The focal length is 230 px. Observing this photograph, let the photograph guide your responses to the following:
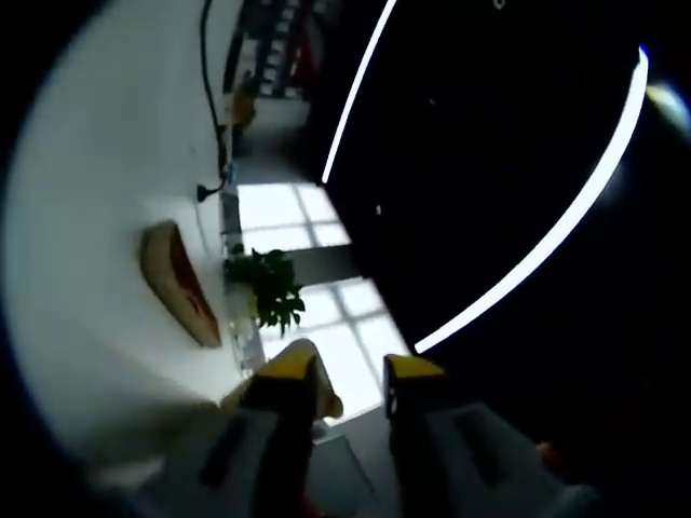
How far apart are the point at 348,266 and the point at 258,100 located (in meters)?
3.721

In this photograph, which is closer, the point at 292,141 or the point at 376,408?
the point at 376,408

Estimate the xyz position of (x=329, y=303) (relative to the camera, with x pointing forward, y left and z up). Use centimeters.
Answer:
(293.6, 29.3, -61.8)

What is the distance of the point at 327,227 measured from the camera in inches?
152.15

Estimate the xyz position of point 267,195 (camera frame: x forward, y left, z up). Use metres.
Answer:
(3.809, 1.539, 1.107)

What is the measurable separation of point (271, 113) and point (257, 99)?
48.8 cm

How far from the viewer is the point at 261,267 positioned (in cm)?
95.3

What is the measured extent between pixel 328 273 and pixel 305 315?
757 mm

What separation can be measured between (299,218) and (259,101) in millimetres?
2656

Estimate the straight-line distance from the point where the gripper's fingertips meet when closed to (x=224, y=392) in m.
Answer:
0.361

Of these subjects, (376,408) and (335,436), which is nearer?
(335,436)

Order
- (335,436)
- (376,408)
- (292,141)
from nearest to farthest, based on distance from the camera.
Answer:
(335,436), (376,408), (292,141)

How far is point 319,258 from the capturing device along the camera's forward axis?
3321mm

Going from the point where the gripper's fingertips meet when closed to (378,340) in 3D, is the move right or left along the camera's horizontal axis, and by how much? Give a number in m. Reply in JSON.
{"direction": "right", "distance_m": 0.351}

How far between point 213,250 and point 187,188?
1.320ft

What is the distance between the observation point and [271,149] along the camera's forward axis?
454.8 cm

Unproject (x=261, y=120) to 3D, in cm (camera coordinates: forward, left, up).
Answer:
(385.1, 189.2, 286.4)

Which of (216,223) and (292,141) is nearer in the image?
(216,223)

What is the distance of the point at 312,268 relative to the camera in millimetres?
3177

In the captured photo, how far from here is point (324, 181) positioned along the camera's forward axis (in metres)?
4.153

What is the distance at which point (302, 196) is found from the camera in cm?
412.0

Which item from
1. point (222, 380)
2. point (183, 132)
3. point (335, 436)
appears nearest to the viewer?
point (183, 132)

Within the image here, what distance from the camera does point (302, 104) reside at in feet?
13.356

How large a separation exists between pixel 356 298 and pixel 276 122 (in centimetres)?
399.7

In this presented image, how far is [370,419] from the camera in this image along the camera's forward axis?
2.112m

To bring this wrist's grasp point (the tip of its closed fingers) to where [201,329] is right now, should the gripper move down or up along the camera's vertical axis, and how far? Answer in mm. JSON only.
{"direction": "down", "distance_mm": 37}

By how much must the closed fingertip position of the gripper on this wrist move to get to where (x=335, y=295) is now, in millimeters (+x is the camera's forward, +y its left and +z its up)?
(2923, 226, -470)
